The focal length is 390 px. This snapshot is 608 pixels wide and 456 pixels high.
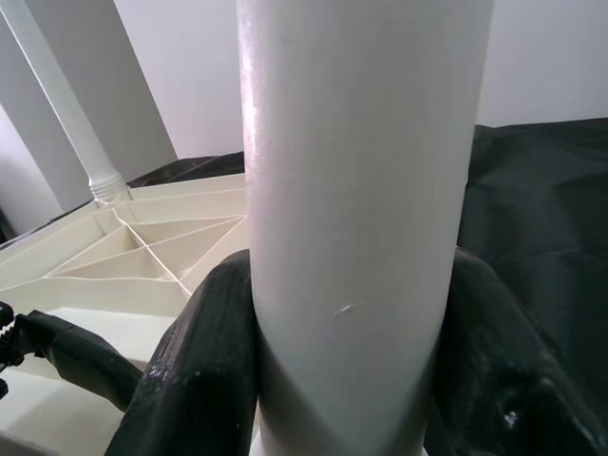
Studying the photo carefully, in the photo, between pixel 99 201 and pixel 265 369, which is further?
pixel 99 201

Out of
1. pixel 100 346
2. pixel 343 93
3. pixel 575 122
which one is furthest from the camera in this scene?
pixel 575 122

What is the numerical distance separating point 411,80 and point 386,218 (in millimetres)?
19

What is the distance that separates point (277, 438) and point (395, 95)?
6.2 cm

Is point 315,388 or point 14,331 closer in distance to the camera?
point 315,388

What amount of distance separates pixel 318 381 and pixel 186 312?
0.082 ft

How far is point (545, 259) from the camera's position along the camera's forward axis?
25.6cm

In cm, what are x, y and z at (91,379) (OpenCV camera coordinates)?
(-9.8, 7.2, 17.7)

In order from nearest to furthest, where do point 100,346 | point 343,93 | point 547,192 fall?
1. point 343,93
2. point 100,346
3. point 547,192

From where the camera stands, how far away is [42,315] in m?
0.190

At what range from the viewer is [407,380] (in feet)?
0.206

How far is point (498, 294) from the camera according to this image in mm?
63

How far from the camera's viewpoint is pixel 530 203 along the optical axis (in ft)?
1.101

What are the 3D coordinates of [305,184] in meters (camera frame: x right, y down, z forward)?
(0.000, -0.006, 0.055)

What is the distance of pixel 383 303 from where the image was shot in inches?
2.23

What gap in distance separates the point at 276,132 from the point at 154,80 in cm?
98.3

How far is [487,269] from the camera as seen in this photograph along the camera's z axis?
69mm

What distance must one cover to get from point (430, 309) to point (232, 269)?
0.035m

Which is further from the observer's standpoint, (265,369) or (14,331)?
(14,331)

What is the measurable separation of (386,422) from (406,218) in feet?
0.115

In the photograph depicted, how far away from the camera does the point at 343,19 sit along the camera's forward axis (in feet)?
0.166

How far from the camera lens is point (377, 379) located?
61 millimetres

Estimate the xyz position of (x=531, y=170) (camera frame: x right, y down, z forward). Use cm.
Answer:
(24.0, -5.6, 40.2)
